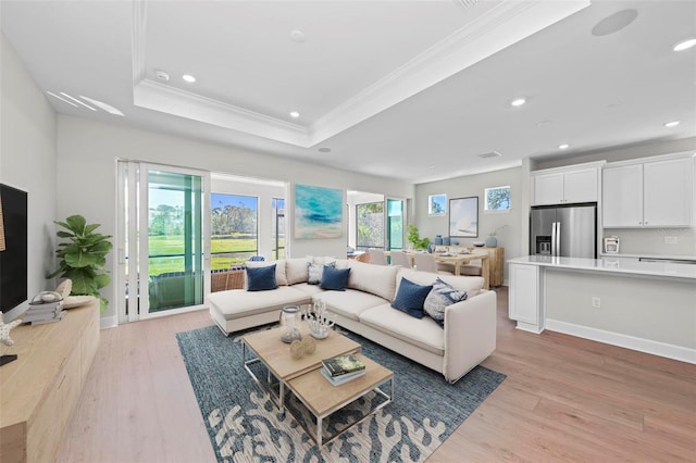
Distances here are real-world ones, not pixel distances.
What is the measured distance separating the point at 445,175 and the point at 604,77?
4.39 metres

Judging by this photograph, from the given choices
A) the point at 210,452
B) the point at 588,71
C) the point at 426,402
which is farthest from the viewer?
the point at 588,71

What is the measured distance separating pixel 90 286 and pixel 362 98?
3.83 m

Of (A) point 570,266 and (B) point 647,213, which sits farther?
(B) point 647,213

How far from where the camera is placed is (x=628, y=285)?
293 cm

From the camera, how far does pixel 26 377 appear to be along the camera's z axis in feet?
4.65

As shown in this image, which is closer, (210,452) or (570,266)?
(210,452)

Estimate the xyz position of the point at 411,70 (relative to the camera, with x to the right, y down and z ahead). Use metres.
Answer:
(0.63, -1.60, 2.65)

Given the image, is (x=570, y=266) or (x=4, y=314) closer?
(x=4, y=314)

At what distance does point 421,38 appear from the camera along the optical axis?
227cm

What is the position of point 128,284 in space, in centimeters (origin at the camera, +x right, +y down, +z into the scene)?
(-305, 73, 373)

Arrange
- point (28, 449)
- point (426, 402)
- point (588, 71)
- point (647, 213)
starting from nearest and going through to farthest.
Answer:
point (28, 449), point (426, 402), point (588, 71), point (647, 213)

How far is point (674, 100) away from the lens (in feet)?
9.64

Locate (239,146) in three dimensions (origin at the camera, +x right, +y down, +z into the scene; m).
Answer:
(-1.78, -1.41, 4.42)

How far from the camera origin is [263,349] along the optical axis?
2158 mm

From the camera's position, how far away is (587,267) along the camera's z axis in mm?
2988

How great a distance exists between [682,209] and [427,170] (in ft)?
13.1

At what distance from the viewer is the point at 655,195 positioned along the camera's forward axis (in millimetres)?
4129

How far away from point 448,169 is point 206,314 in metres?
5.63

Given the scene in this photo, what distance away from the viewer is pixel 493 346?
2639 mm

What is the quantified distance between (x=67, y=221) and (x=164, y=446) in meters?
2.78

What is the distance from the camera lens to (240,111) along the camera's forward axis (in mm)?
3678

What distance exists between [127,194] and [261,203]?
3.51 m
